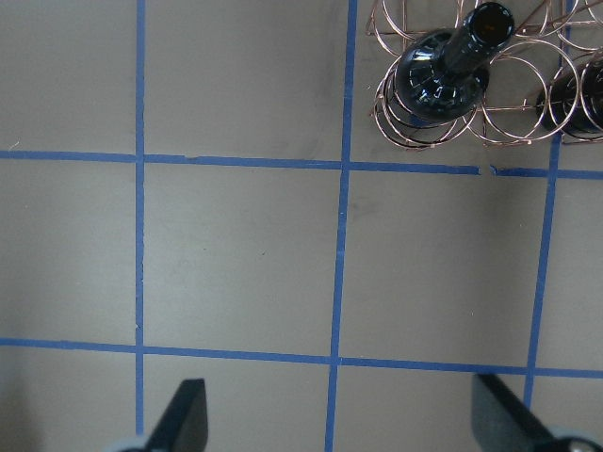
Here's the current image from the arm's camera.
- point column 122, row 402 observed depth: 56.0cm
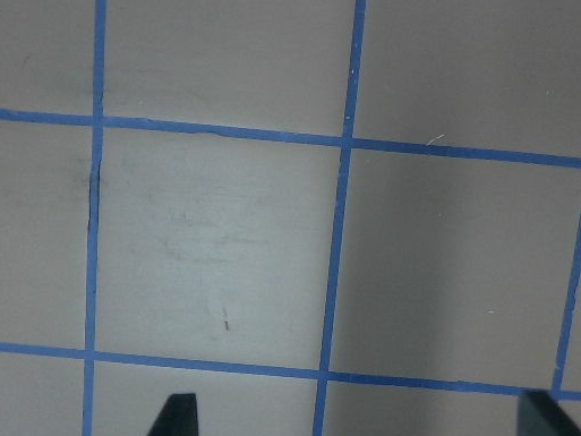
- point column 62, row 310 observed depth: 54.2cm
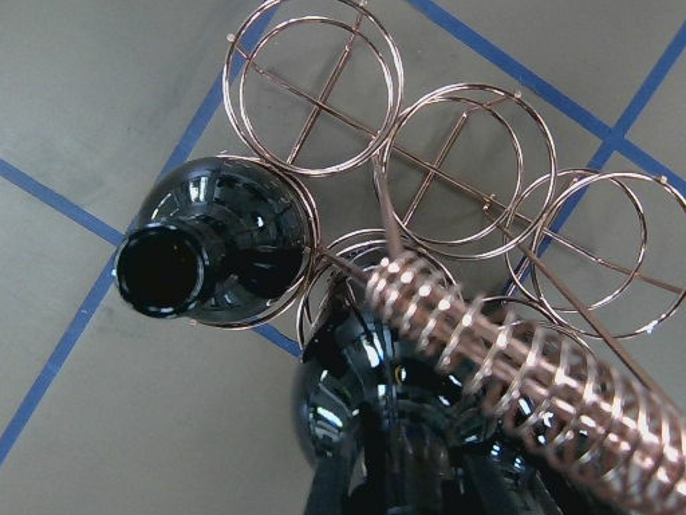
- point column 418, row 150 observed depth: 41.3cm
